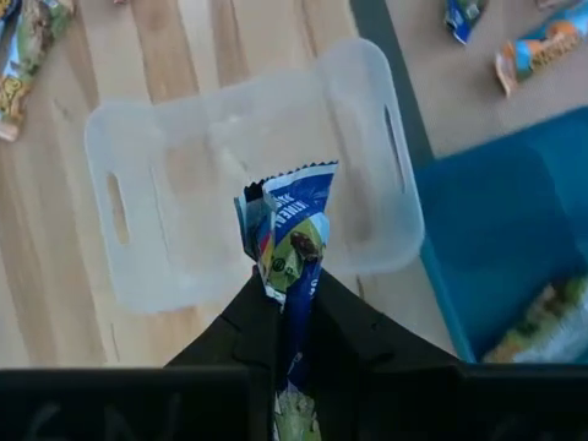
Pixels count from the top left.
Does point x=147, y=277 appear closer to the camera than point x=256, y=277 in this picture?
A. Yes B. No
B.
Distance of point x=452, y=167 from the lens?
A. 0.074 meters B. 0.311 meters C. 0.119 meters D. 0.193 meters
B.
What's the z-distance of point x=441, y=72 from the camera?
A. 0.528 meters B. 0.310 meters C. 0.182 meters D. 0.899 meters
B.
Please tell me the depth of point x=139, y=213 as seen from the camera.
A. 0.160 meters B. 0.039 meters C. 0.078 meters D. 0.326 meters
D.
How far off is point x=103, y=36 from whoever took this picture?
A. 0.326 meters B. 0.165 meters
A.
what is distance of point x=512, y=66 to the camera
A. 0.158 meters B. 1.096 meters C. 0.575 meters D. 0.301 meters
D.
